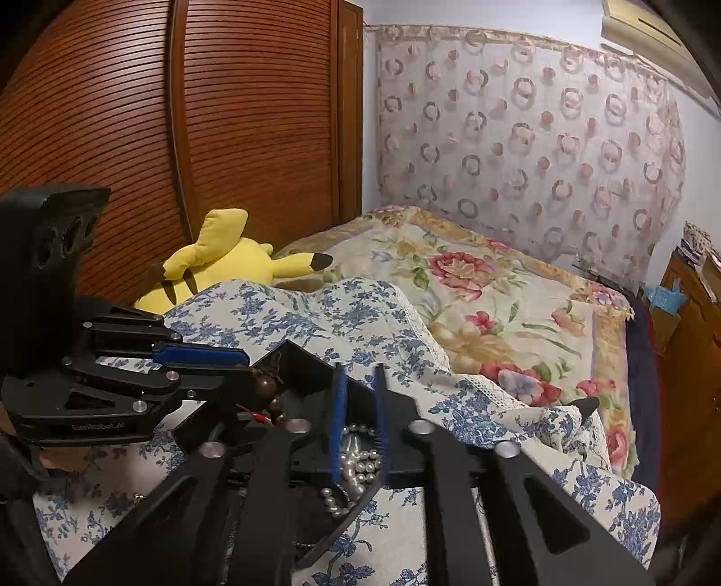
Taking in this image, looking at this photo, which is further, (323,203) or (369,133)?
(369,133)

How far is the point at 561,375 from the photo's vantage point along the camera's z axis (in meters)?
0.564

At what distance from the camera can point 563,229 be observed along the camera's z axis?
56.31 inches

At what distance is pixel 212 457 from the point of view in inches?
2.39

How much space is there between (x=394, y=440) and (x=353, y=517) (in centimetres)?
11.0

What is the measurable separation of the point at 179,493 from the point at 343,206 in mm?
1409

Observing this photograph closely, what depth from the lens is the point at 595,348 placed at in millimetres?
624

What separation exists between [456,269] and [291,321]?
2.636 feet

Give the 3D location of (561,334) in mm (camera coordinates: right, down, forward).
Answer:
(628, 93, 692)

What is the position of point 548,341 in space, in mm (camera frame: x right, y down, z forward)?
(555, 110, 671)

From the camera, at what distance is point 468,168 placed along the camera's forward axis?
1647mm

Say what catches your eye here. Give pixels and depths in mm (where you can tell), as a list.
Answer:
- pearls (358,464): 177 mm
- brown slatted wardrobe (135,135)
- yellow plush toy (216,266): 603 mm

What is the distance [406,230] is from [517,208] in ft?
3.278

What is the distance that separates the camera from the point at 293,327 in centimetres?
32.1

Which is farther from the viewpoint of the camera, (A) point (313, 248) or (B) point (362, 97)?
(B) point (362, 97)

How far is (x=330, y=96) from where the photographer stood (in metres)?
0.955

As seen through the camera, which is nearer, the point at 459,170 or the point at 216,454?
the point at 216,454

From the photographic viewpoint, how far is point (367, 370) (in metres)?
0.269
